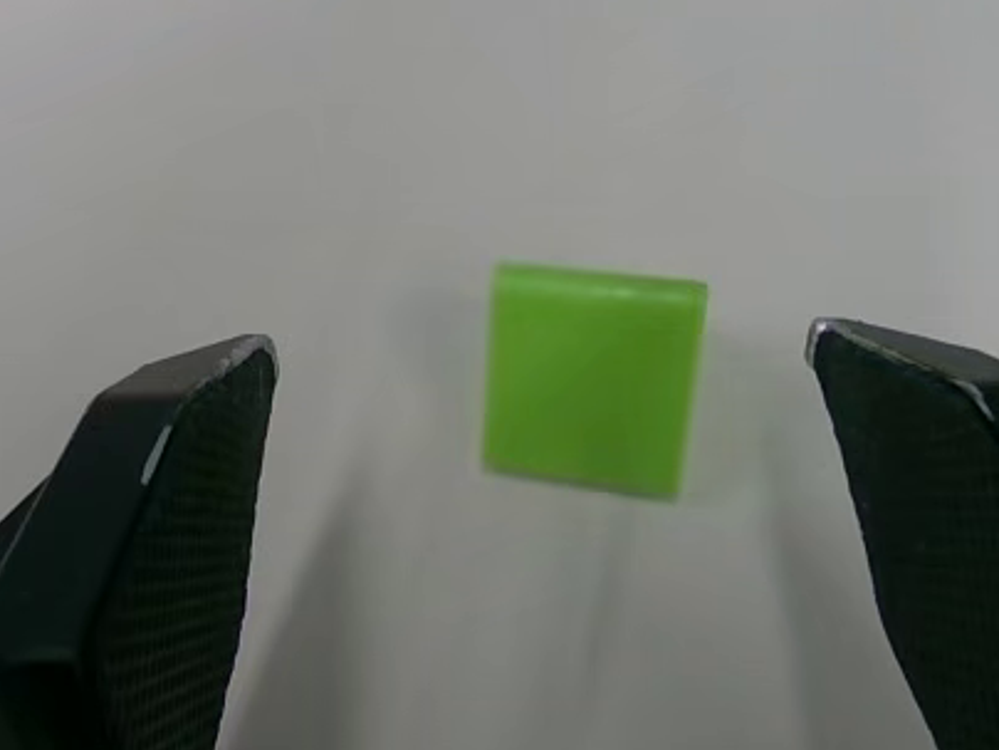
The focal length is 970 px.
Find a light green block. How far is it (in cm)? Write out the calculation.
Pixel: (597, 377)
Opposite edges: (579, 485), (602, 271)
Apparent size = √((602 - 579)² + (485 - 271)²) = 215 px
Actual size ≈ 3.1 cm
Depth = focal length × actual size / apparent size = 970 × 3.1 / 215 = 14.0 cm
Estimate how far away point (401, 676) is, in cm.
12.1
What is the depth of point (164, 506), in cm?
6.7
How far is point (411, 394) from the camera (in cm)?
15.1
